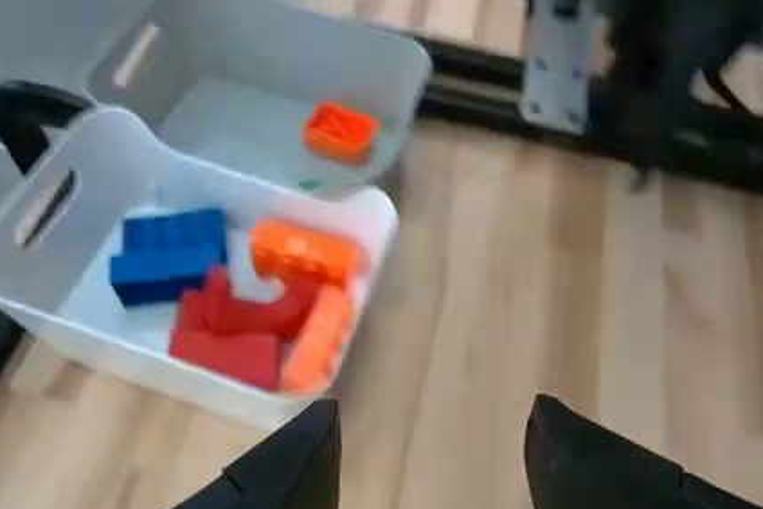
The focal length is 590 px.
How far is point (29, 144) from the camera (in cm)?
42.8
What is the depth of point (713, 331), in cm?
40.2
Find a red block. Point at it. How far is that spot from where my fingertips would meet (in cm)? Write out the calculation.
Where the fingertips would meet: pixel (429, 429), depth ≈ 11.0 cm
Red block: pixel (240, 357), depth ≈ 32.5 cm
Ahead = object depth - fingertip depth = 32.5 - 11.0 = 21.5 cm
Right of the fingertips ≈ -8.6 cm
Down from the fingertips ≈ -0.2 cm
Distance = sqrt(ahead^2 + right^2 + down^2) = sqrt(21.5^2 + (-8.6)^2 + (-0.2)^2) = 23.2 cm
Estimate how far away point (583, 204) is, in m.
0.447
